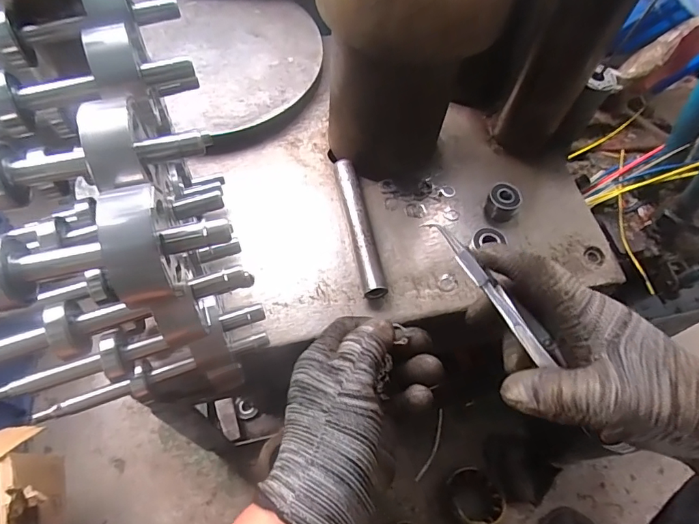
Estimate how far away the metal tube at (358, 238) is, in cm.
42.4
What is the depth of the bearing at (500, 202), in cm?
44.8
